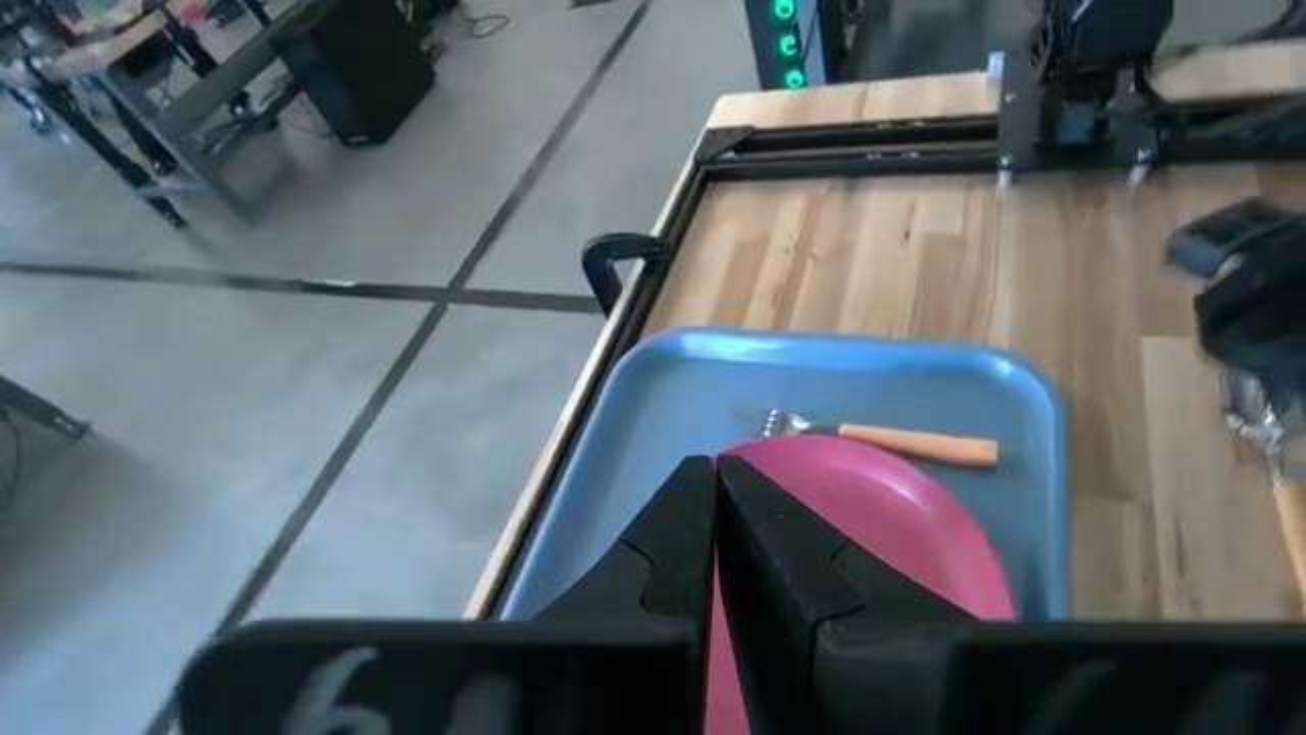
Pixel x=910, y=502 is 2.2 centimetres above the tabletop.
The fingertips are 35.7 centimetres off the tabletop.
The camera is 45.3 centimetres above the tabletop.
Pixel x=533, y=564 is 2.7 centimetres above the tabletop.
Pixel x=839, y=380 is 0.0 centimetres above the tabletop.
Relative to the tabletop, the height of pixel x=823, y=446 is 3.5 centimetres.
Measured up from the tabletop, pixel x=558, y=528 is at 2.1 centimetres.
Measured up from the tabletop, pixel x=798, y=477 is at 1.9 centimetres.
